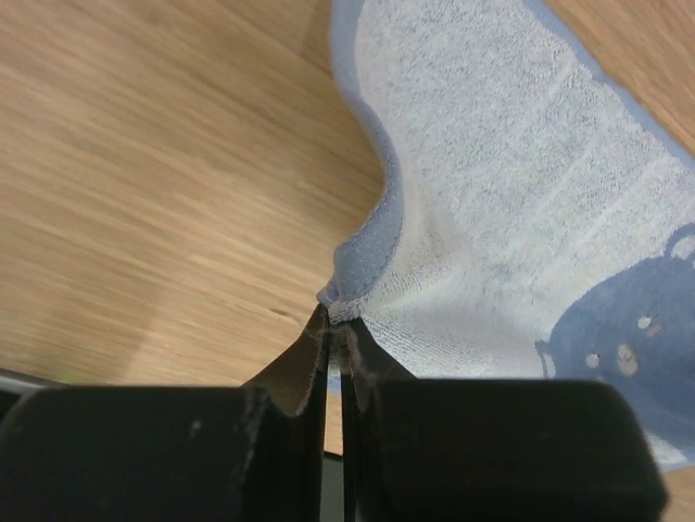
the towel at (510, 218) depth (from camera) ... 27.6 cm.
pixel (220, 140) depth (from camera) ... 21.8 cm.
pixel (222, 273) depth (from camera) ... 25.3 cm.
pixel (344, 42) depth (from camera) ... 20.7 cm.
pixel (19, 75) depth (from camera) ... 18.8 cm.
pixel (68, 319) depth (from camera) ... 24.7 cm.
